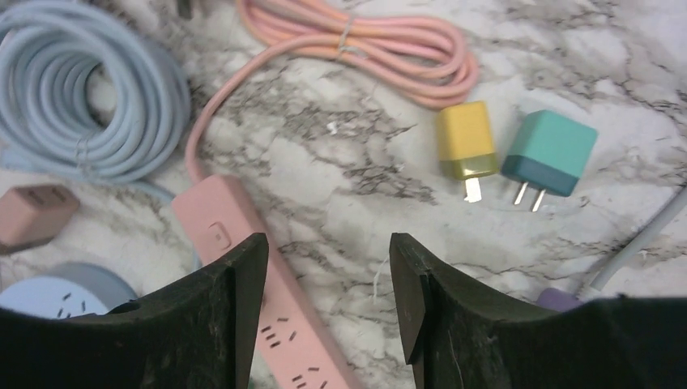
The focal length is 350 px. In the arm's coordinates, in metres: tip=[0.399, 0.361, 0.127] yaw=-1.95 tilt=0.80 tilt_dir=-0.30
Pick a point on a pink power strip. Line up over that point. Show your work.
Pink power strip: at (215, 211)
Spot straight below the gripper: (346, 209)
Offset right in the picture: about -0.086 m
Offset up in the picture: about 0.001 m
Picture right, in the arm's axes = (cos(yaw), sin(yaw)) = (cos(-1.95), sin(-1.95)) = (-0.370, -0.929)
Picture up, in the arm's axes = (-sin(yaw), cos(yaw)) = (0.929, -0.370)
Move = offset right * picture right + offset up * picture up = -0.086 * (-0.370, -0.929) + 0.001 * (0.929, -0.370) = (0.033, 0.080) m
Goal = tip + move = (0.399, 0.361) + (0.033, 0.080) = (0.432, 0.441) m
Length of the move = sqrt(0.033^2 + 0.080^2) = 0.087 m
Already lined up (within 0.02 m)? 0.087 >= 0.02, so no
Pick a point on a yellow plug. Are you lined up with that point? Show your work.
Yellow plug: at (463, 129)
Spot straight below the gripper: (346, 209)
Offset right in the picture: about 0.072 m
Offset up in the picture: about 0.052 m
Picture right, in the arm's axes = (cos(yaw), sin(yaw)) = (cos(-1.95), sin(-1.95)) = (-0.370, -0.929)
Picture up, in the arm's axes = (-sin(yaw), cos(yaw)) = (0.929, -0.370)
Move = offset right * picture right + offset up * picture up = 0.072 * (-0.370, -0.929) + 0.052 * (0.929, -0.370) = (0.022, -0.086) m
Goal = tip + move = (0.399, 0.361) + (0.022, -0.086) = (0.421, 0.275) m
Length of the move = sqrt(0.022^2 + (-0.086)^2) = 0.089 m
Lined up (within 0.02 m)? 0.089 >= 0.02, so no
